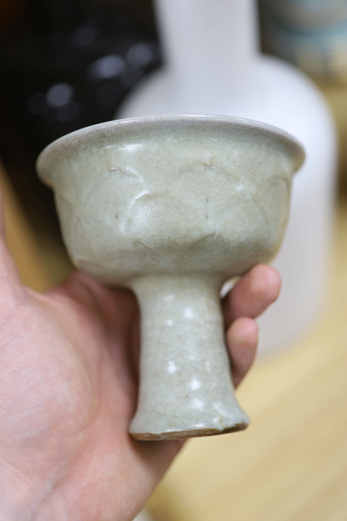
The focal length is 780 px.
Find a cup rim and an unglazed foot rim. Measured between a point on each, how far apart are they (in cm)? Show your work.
Cup rim: at (161, 120), depth ≈ 23.4 cm
Unglazed foot rim: at (186, 433), depth ≈ 25.0 cm
Gap in the image plane ≈ 9.7 cm
Depth gap = 25.0 - 23.4 = 1.6 cm
Straight-line distance = sqrt(gap in the image plane^2 + depth gap^2) = sqrt(9.7^2 + 1.6^2) = 9.8 cm
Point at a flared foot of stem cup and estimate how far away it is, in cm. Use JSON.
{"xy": [182, 361], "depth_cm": 26.2}
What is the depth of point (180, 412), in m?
0.255
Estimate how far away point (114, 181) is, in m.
0.243
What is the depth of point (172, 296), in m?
0.267
